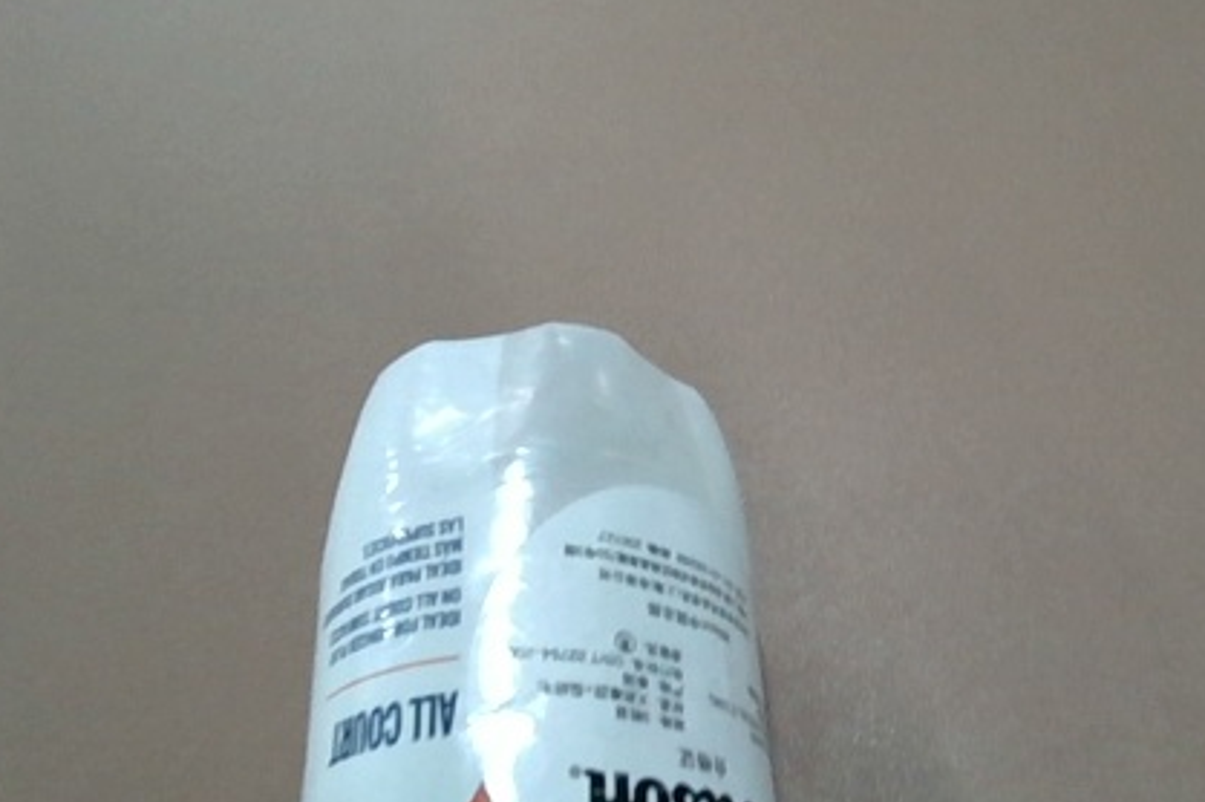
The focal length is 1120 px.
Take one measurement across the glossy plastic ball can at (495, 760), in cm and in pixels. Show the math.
Real size ≈ 6.4 cm
Edge pixels: (307, 760), (768, 760)
Apparent size = 768 - 307 = 461 px
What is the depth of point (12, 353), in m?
0.294
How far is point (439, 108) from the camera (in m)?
0.315
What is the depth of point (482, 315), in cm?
27.5
